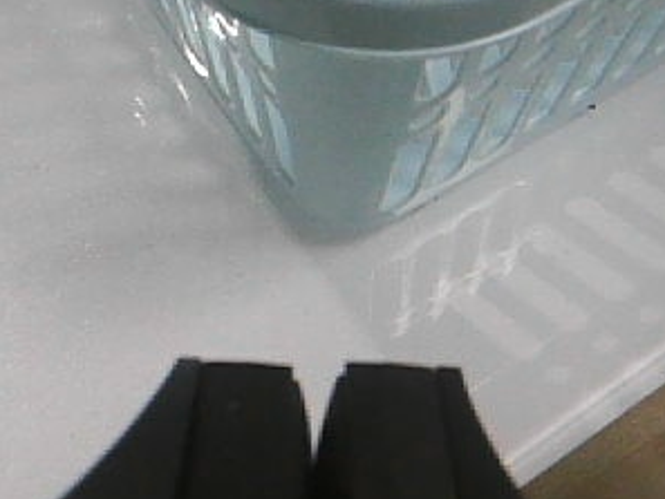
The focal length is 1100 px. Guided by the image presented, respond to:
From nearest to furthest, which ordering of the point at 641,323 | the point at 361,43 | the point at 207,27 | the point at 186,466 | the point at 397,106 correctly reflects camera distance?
the point at 186,466 < the point at 361,43 < the point at 397,106 < the point at 207,27 < the point at 641,323

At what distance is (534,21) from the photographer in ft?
0.736

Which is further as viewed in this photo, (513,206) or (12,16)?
(12,16)

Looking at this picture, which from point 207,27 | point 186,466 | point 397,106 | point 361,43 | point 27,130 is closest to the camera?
point 186,466

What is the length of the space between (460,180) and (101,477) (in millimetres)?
304

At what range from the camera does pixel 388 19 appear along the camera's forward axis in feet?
0.680

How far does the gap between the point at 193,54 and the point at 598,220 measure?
157 millimetres

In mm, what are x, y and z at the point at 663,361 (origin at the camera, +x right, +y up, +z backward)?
(110, -37, -371)

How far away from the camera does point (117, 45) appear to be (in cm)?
41.5

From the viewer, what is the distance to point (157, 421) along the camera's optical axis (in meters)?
0.102

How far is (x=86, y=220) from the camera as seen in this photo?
386 mm

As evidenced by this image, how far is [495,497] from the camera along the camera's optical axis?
0.093m

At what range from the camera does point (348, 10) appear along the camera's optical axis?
205mm

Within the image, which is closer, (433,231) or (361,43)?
(361,43)

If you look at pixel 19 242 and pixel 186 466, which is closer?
pixel 186 466

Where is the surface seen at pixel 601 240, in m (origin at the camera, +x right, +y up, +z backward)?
(0.094, 0.003, -0.387)

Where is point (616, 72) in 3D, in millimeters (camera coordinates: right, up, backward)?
(101, 63, -388)

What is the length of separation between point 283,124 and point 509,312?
10.9 centimetres

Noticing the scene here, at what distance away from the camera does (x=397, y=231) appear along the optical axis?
0.387 metres

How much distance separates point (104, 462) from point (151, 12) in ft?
1.146

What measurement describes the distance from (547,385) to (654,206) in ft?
0.260

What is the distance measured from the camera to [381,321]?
0.373 meters

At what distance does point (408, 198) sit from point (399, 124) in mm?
69
